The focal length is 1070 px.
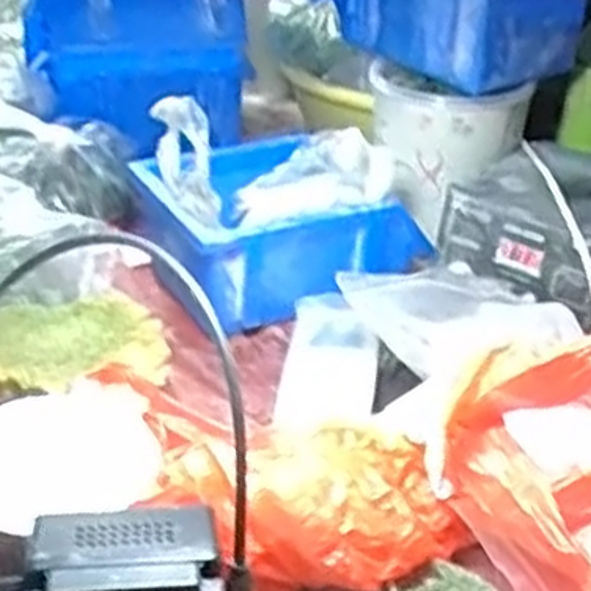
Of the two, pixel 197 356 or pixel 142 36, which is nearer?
pixel 197 356

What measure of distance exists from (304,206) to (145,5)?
233 millimetres

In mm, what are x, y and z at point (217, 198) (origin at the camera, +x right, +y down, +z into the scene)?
(-52, -64, 719)

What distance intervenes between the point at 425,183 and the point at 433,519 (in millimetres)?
324

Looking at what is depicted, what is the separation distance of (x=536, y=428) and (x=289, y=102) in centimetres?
42.4

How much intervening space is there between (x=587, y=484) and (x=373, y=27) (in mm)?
443

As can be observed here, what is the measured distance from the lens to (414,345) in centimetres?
59.3

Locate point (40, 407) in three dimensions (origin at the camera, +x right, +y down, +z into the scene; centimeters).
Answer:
(-12.5, 5.5, 52.5)

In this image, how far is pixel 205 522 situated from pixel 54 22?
0.549 m

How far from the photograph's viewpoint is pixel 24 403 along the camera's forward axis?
0.526 m

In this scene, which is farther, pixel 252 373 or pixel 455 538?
pixel 252 373

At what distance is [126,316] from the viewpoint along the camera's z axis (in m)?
0.624

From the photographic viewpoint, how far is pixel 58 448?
20.56 inches

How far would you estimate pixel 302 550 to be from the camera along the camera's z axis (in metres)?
0.464

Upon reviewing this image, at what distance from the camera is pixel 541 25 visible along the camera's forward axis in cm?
74.4

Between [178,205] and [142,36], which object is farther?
[142,36]

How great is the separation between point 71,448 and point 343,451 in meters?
0.134

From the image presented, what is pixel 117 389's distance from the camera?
0.534m

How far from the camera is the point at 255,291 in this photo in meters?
0.691

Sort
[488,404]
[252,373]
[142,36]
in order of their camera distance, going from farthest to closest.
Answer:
1. [142,36]
2. [252,373]
3. [488,404]

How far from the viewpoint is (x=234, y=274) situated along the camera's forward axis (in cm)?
67.1

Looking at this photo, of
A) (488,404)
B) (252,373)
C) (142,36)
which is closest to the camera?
(488,404)

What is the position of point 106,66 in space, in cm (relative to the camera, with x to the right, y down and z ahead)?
(-14.9, -18.0, 85.7)
